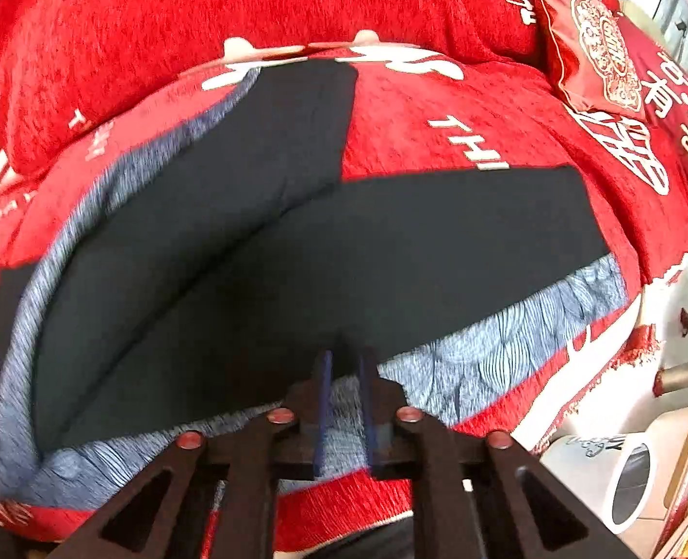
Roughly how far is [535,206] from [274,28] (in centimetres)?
39.4

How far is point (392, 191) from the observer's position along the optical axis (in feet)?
0.643

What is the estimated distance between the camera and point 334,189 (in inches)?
7.62

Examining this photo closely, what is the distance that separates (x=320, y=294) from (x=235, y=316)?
4.7cm

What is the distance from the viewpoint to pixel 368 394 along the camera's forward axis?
87mm

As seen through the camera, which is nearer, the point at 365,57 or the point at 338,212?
the point at 338,212

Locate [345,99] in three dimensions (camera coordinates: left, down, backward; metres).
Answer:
(-0.002, -0.177, -0.257)

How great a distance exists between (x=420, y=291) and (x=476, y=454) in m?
0.111

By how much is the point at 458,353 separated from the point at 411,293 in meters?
0.044

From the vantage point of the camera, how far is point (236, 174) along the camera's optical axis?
0.615 ft

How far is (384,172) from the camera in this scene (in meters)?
0.211

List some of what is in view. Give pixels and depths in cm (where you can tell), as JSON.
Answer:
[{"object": "white cylindrical container", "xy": [607, 476]}, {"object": "red cushion", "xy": [592, 39]}, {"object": "pants", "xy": [398, 243], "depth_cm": 17.8}]

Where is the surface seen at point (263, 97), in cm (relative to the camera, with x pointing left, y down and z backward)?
(7.8, -17.5, -24.3)

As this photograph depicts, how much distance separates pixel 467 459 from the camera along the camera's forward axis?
61mm

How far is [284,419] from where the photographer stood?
0.074 meters

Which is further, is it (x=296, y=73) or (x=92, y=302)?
(x=296, y=73)

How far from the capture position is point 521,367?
16.4cm

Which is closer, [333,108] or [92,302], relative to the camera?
[92,302]
